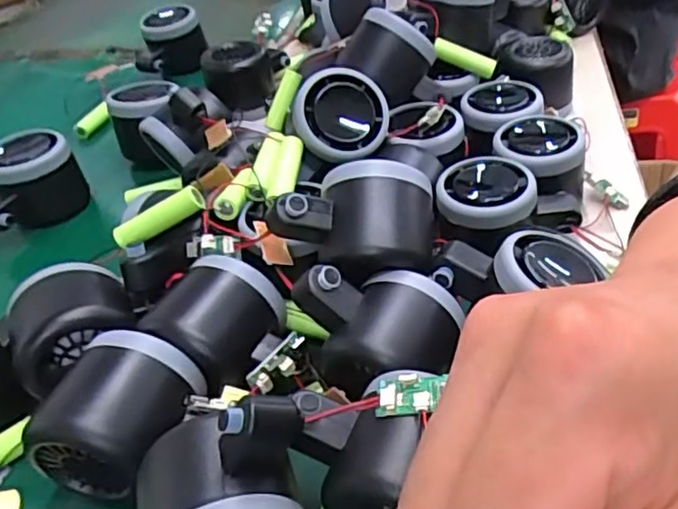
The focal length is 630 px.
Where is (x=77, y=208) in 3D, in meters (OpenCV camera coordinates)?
(-0.198, -0.037, 0.523)

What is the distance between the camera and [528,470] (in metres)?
0.095

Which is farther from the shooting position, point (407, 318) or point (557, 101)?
point (557, 101)

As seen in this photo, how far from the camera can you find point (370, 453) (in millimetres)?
238

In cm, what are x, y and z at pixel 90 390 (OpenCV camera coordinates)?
(-10.0, 5.5, 28.2)

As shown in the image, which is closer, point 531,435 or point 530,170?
point 531,435

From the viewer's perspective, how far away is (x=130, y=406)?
0.279m

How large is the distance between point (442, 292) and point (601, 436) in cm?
20.5

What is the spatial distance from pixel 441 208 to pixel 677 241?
0.674 ft

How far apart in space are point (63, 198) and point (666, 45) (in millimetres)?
913

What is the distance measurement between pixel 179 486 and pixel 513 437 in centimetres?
18.1

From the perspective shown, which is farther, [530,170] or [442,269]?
[530,170]

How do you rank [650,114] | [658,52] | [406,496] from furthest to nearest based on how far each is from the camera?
1. [650,114]
2. [658,52]
3. [406,496]

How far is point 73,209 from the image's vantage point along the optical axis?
52.2 cm

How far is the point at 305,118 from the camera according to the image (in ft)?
1.242

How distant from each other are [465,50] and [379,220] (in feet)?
0.701

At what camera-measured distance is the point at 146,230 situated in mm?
358

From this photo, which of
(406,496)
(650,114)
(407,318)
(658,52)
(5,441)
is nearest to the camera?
(406,496)

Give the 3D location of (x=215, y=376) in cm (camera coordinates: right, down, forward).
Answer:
(-5.6, 5.6, 31.0)

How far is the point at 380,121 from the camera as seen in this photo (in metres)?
0.393

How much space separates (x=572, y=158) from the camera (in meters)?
0.366

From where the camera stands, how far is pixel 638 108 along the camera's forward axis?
1039 millimetres

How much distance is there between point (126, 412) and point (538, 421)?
0.713 feet
